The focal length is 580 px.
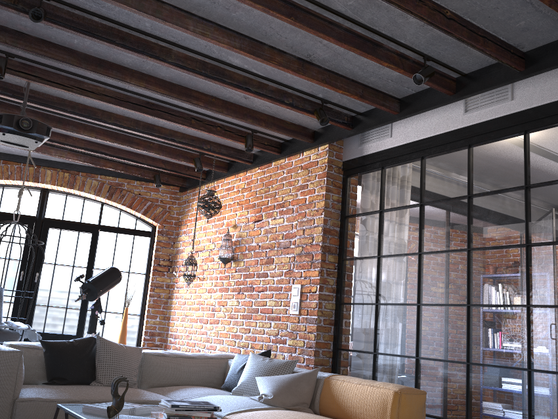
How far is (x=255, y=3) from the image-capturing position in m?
3.12

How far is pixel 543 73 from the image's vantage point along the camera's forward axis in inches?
148

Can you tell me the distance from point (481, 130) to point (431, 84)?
509 mm

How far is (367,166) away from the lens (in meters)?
4.99

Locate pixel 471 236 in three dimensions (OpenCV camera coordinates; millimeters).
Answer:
(1312, 181, 4030)

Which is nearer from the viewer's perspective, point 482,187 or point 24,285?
point 482,187

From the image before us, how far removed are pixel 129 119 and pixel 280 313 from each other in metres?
2.27

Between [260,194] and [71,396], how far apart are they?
9.21 ft

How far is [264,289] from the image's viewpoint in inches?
220

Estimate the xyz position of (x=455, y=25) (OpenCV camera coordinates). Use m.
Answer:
(0.99, -1.03, 3.27)

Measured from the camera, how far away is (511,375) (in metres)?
3.61

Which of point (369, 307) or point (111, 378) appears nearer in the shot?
point (111, 378)

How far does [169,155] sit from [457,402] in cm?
372

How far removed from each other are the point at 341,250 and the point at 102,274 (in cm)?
278

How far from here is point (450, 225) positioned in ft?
13.7

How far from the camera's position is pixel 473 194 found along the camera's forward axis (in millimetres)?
4067

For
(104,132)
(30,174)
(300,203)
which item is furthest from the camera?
(30,174)

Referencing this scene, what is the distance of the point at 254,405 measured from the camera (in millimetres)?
3921

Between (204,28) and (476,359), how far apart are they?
271 centimetres

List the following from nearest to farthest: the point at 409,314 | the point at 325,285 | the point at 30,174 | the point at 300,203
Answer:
the point at 409,314, the point at 325,285, the point at 300,203, the point at 30,174

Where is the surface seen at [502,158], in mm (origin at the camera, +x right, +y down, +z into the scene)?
(1495, -341, 3939)

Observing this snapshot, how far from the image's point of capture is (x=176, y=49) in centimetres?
397

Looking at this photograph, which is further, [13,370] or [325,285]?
[325,285]
